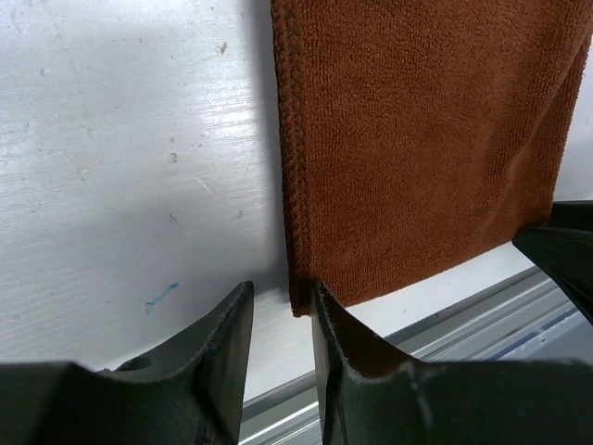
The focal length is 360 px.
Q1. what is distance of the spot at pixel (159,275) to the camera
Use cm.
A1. The spot at pixel (159,275) appears at a camera distance of 13.2 centimeters.

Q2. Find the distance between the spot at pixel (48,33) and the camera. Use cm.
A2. Seen from the camera, the spot at pixel (48,33) lies at a depth of 8.9 centimeters.

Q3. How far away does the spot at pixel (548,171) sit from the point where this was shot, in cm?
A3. The range from the camera to the spot at pixel (548,171) is 18.4 centimeters.

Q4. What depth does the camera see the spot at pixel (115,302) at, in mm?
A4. The depth of the spot at pixel (115,302) is 128 millimeters.

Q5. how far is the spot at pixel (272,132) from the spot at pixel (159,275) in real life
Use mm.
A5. The real-world distance between the spot at pixel (159,275) and the spot at pixel (272,132) is approximately 66 millimeters.

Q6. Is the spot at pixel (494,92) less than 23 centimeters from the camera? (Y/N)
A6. Y

